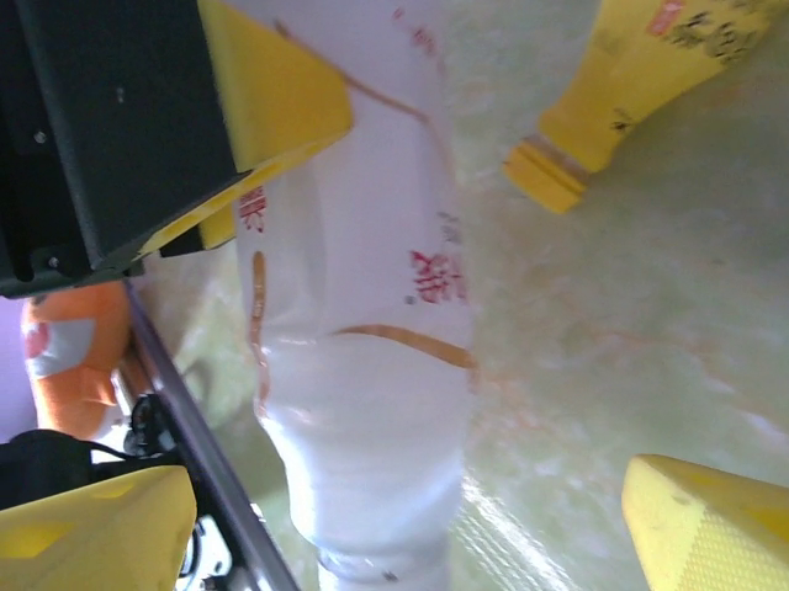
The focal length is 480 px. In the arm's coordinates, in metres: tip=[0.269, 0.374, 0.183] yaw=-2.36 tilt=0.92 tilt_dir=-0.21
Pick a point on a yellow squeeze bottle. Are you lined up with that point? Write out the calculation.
Yellow squeeze bottle: pixel (654, 48)
Going straight down, the gripper lands at: (620, 454)
Gap right in the picture ~ 0.051 m
Gap up in the picture ~ 0.158 m
Picture right, in the arm's axes = (cos(yaw), sin(yaw)) = (cos(-2.36), sin(-2.36)) = (-0.710, -0.704)
Picture up, in the arm's axes = (-sin(yaw), cos(yaw)) = (0.704, -0.710)
Move = gap right * picture right + gap up * picture up = 0.051 * (-0.710, -0.704) + 0.158 * (0.704, -0.710) = (0.075, -0.148) m
Goal = tip + move = (0.269, 0.374) + (0.075, -0.148) = (0.344, 0.226) m
Length of the move = sqrt(0.075**2 + (-0.148)**2) = 0.166 m
Lined up (within 0.02 m)? 0.166 >= 0.02, so no
